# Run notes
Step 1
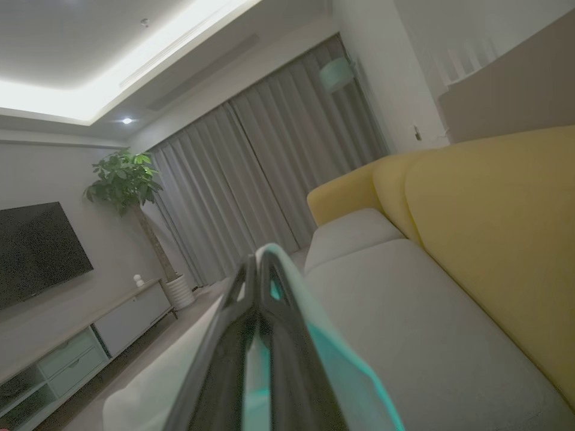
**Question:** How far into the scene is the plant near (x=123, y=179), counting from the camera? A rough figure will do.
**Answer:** 317 centimetres

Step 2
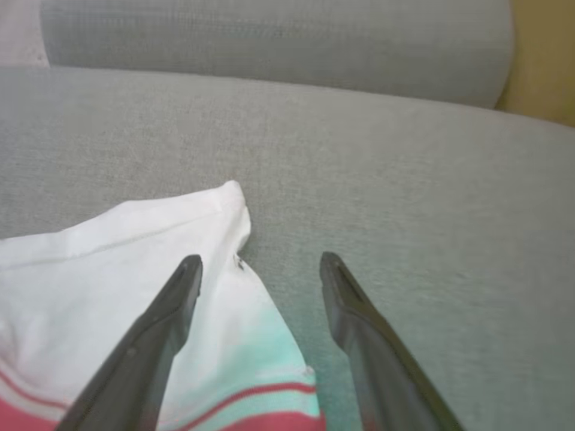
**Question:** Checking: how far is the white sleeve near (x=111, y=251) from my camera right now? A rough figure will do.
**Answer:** 13 centimetres

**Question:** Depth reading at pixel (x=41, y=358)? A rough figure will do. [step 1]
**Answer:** 168 centimetres

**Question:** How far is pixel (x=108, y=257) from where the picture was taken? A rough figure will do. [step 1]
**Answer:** 294 centimetres

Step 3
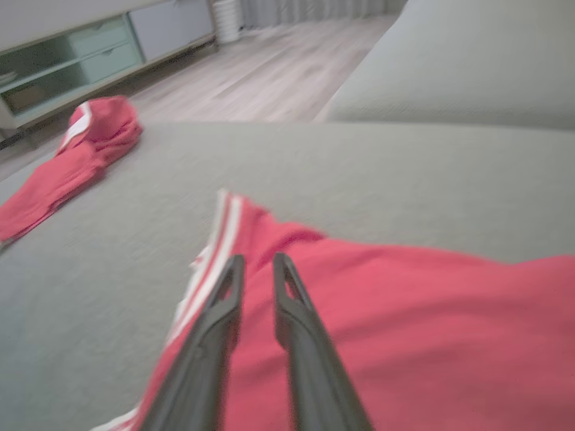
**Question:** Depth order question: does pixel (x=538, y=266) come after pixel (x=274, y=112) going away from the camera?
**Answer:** no

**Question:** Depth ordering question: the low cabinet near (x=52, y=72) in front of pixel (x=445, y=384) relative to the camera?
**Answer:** no

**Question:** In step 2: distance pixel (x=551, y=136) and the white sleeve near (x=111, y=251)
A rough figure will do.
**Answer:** 27 centimetres

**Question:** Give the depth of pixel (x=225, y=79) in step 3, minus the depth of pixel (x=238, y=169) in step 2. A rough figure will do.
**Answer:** 194 centimetres

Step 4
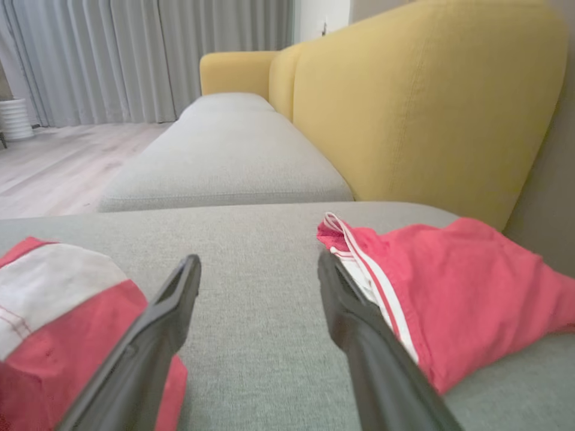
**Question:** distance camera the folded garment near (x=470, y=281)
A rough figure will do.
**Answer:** 25 centimetres

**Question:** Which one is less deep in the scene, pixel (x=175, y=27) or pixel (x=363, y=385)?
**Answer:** pixel (x=363, y=385)

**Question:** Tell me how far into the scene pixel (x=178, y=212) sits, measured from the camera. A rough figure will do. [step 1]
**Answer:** 398 centimetres

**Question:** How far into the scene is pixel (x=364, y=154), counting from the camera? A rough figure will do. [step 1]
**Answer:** 361 centimetres

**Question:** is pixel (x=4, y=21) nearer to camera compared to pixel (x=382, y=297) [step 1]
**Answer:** no

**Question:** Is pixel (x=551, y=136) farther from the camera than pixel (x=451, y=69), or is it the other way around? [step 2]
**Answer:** pixel (x=451, y=69)

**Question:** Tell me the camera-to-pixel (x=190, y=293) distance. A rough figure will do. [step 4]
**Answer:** 9 centimetres

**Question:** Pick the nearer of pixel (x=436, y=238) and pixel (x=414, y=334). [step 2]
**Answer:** pixel (x=414, y=334)

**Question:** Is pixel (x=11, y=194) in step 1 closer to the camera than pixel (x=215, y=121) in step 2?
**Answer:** no

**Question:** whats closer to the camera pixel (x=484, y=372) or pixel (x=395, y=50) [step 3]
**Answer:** pixel (x=484, y=372)

